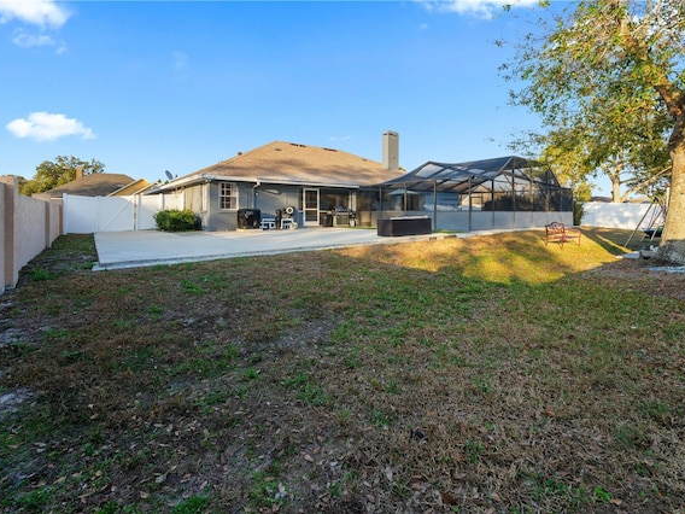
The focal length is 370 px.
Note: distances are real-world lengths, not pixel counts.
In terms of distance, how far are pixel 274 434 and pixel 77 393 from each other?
1601mm

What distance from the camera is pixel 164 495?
181 centimetres

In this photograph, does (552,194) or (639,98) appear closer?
(639,98)

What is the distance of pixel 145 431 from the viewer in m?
2.32

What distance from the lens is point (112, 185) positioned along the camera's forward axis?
36038 millimetres

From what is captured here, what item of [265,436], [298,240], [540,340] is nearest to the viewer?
[265,436]

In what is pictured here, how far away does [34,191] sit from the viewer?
43.0 meters

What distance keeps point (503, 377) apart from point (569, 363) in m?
0.72

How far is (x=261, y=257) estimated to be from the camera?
861 cm

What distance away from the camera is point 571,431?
2.35 meters

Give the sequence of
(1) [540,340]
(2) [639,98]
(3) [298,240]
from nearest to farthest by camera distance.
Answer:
(1) [540,340], (2) [639,98], (3) [298,240]

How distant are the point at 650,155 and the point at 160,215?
18.4m

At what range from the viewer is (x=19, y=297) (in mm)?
5183

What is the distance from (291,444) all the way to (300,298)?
3258 millimetres

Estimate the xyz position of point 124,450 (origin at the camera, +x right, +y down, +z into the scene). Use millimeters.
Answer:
(-1267, 1125, 2122)

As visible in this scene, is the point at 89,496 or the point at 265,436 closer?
the point at 89,496

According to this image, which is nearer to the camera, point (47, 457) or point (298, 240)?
point (47, 457)

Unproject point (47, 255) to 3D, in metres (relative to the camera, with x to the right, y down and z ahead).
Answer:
(-7.82, -0.05, 9.62)

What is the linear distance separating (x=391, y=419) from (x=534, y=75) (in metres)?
8.74

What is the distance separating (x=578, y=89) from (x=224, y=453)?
970 cm

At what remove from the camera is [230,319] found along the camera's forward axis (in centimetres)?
457

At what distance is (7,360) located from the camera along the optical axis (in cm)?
324

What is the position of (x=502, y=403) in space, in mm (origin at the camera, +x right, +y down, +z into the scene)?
(1124, 1035, 2670)
